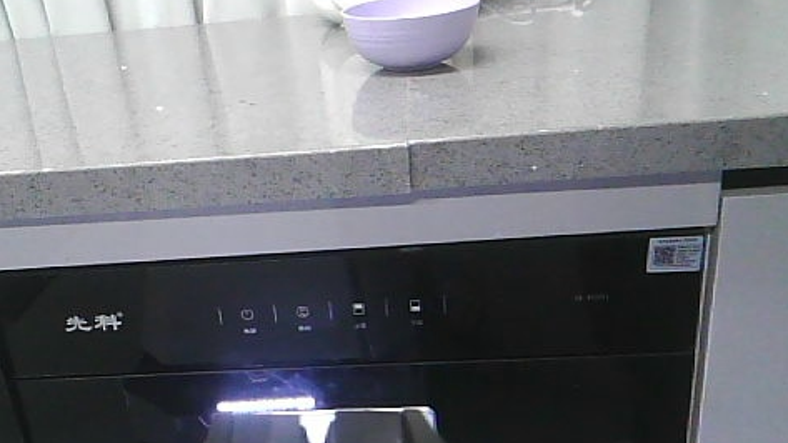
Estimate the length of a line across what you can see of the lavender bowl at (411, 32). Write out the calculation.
True span ≈ 11.7 cm
Endpoints: (349, 36), (472, 29)
Span in pixels = √((472 − 349)² + (36 − 29)²) = 123 px
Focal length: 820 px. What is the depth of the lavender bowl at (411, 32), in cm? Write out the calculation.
Depth = focal length × true span / span in pixels = 820 × 11.7 / 123 = 78.0 cm
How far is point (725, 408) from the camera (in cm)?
68.3
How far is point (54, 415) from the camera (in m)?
0.76
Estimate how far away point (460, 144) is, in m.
0.60
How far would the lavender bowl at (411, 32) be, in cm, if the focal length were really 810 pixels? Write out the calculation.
Depth = focal length × true span / span in pixels = 810 × 11.7 / 123 = 77.0 cm
